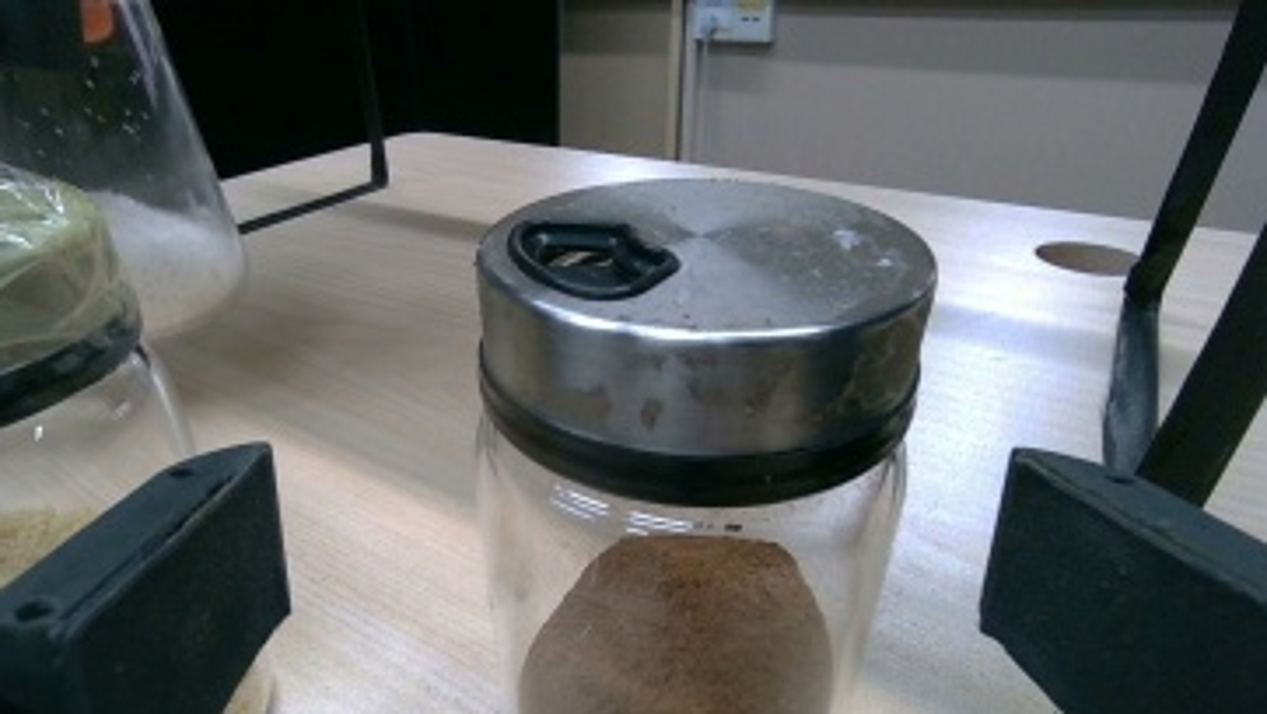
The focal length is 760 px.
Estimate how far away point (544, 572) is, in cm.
9.8
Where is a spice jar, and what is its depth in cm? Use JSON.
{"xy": [705, 306], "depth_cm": 7.8}
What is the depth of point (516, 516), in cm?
9.9
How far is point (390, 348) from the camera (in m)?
0.32
